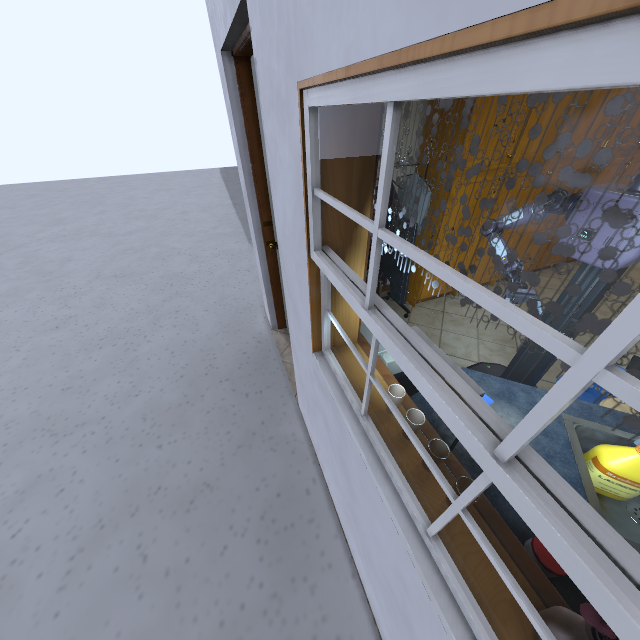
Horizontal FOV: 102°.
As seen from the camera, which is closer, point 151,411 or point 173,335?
point 151,411

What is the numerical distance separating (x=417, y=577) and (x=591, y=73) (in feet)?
2.716

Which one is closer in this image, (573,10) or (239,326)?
(573,10)

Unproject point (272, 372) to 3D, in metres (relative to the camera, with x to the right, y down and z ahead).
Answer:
(-0.426, 0.471, 2.285)

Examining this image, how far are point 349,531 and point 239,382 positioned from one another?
4.504 feet

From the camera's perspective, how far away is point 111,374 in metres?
2.303

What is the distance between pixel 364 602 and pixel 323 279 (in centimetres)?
153.4

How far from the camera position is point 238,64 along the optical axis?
1.445 m

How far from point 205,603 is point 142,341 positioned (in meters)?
2.224

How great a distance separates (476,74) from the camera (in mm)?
206

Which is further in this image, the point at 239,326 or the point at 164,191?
the point at 164,191

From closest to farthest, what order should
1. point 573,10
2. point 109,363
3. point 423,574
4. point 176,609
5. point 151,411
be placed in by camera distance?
point 573,10 < point 423,574 < point 176,609 < point 151,411 < point 109,363

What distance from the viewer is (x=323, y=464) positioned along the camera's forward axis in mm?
1521

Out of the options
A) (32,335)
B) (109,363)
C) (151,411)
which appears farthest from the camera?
(32,335)

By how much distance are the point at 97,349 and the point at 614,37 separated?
3.429 m

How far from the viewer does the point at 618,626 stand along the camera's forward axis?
0.676 ft

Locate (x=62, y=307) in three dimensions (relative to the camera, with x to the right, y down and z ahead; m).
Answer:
(-3.168, -0.154, 3.133)

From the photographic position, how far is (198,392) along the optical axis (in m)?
2.136

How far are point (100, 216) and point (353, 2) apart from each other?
7936mm

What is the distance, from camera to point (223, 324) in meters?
2.819

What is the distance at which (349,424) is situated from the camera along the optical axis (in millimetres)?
792

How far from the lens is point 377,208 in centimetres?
39.1

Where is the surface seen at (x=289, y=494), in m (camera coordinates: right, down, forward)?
(-0.186, 1.064, 1.553)
